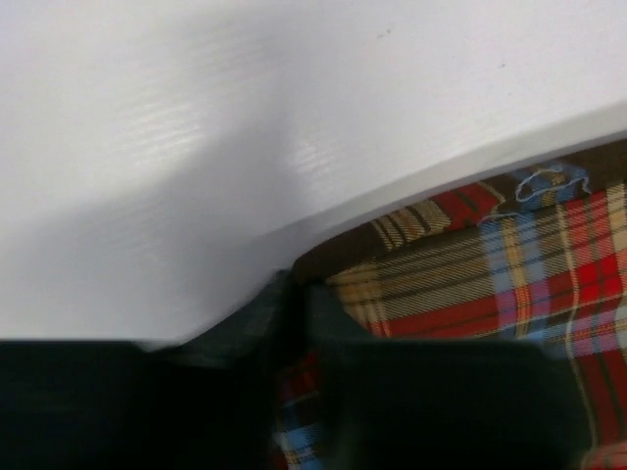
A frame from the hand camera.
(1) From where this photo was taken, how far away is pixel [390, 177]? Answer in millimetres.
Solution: approx. 143 mm
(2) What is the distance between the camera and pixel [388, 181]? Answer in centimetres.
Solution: approx. 14.3 cm
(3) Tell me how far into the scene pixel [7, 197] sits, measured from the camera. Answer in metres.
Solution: approx. 0.126 m
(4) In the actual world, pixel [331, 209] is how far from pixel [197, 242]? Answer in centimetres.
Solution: approx. 5.0 cm
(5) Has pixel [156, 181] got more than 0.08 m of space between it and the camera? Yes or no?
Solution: yes
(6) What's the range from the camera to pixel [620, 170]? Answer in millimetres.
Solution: approx. 138 mm
